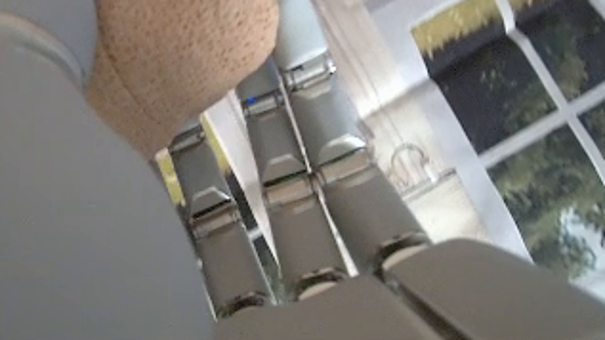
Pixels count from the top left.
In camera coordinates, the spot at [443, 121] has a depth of 42.0 cm.
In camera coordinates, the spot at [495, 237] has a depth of 41.7 cm.
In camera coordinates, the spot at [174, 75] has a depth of 11.0 cm.
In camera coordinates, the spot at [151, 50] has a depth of 10.5 cm.
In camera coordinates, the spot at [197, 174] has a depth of 13.9 cm.
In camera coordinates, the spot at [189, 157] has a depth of 14.0 cm.
